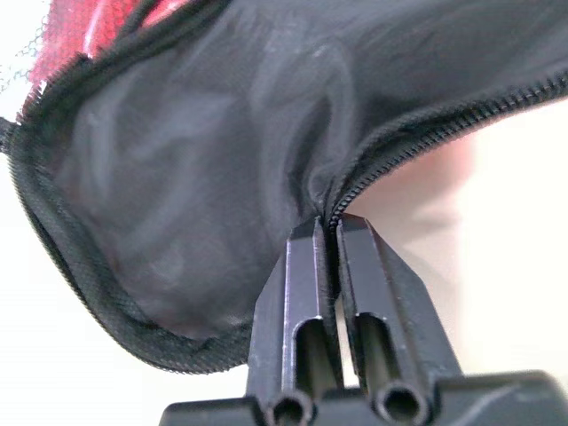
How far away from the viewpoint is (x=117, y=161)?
144mm

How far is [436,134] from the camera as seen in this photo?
8.3 cm

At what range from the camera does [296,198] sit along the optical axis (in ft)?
0.347

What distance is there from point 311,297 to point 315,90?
0.073m

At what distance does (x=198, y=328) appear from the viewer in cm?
11.2

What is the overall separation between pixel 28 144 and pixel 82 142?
29mm

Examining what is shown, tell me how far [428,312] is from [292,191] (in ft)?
0.184

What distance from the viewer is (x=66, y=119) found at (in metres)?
0.161

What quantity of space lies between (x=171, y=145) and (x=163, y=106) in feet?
0.071

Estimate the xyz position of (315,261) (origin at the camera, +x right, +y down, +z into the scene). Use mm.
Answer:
(8, 10, 74)

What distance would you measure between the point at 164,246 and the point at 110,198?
0.125 feet

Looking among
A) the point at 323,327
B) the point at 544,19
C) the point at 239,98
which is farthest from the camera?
the point at 239,98

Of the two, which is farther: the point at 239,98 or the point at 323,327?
the point at 239,98

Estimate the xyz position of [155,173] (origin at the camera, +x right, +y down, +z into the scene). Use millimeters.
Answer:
(-48, -15, 136)

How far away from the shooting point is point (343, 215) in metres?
0.087

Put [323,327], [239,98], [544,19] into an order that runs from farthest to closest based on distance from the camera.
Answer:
[239,98], [544,19], [323,327]

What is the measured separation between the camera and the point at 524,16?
0.101 meters

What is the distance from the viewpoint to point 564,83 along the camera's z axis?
0.073m

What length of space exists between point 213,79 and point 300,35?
0.038 metres

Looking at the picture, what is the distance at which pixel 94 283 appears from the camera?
0.429ft

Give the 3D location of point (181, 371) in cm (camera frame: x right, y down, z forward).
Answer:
(-3.0, 4.9, 10.8)

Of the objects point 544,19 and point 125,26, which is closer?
point 544,19

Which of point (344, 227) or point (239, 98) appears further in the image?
point (239, 98)
